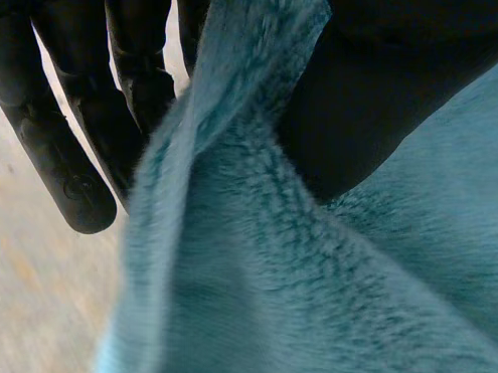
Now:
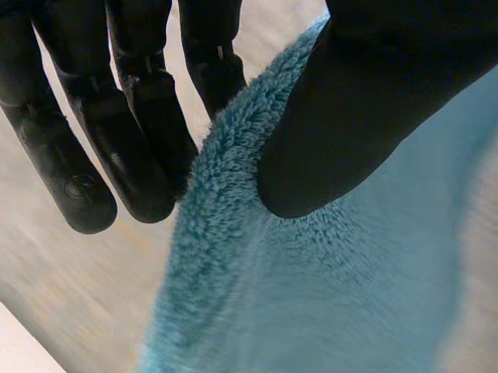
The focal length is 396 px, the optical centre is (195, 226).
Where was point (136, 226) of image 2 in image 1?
[27, 255]
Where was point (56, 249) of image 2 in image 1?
out of view
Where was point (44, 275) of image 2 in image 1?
out of view
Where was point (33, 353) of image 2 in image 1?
out of view
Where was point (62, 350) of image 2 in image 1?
out of view
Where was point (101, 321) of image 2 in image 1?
out of view
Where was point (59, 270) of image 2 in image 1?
out of view
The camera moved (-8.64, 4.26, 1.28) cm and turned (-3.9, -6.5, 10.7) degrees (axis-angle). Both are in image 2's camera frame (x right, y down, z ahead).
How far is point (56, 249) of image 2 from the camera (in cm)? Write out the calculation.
Match in image 1: out of view, so can't triangulate
Depth ~ 63.4 cm
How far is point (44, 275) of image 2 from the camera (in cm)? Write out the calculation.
Match in image 1: out of view, so can't triangulate
Depth ~ 63.0 cm
